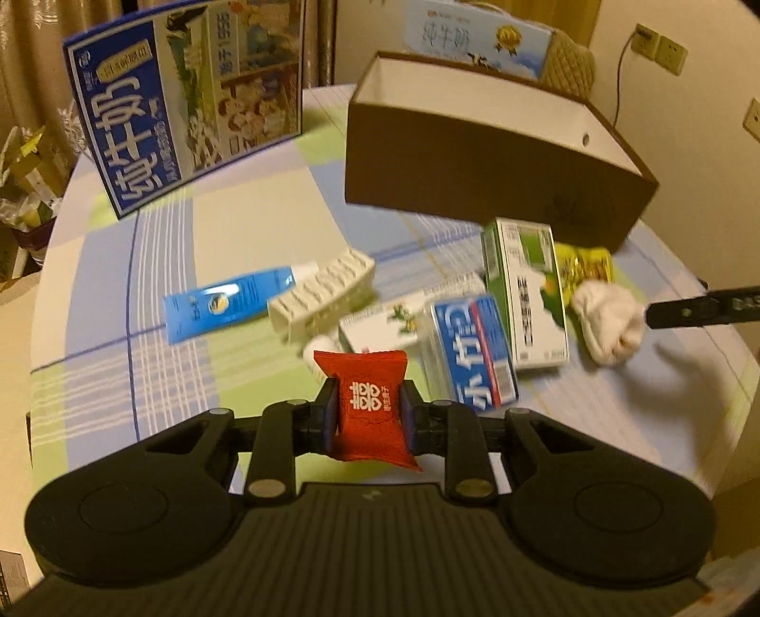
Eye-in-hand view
Along its longest axis, the blue label near 473,339 measures 7.6 cm.
